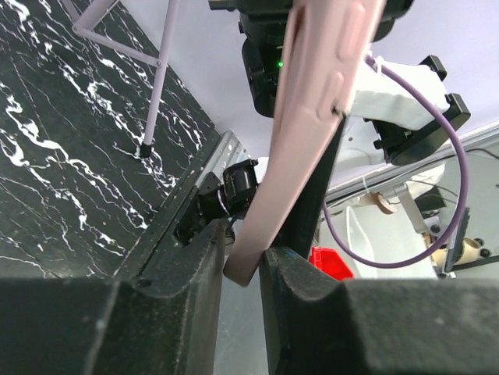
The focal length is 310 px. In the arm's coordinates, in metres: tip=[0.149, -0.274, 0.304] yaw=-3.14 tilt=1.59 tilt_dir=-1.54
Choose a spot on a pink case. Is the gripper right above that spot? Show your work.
Pink case: pixel (330, 33)
Spot straight below the gripper: left of the image
Offset right in the image ≈ -0.058 m, after correcting for the viewing angle (in raw pixels, the point is right of the landing spot)
Offset up in the image ≈ -0.005 m
Image right, in the arm's axes = (cos(yaw), sin(yaw)) = (cos(-3.14), sin(-3.14)) = (-1.000, -0.002)
Image up, in the arm's axes = (-sin(yaw), cos(yaw)) = (0.002, -1.000)
Move = offset right × image right + offset up × image up = -0.058 × (-1.000, -0.002) + (-0.005) × (0.002, -1.000) = (0.058, 0.005) m
Target = tip + move = (0.149, -0.274) + (0.058, 0.005) = (0.207, -0.269) m
Length of the move = √(0.058² + 0.005²) = 0.058 m
Lined up (within 0.02 m)? 0.058 ≥ 0.02, so no
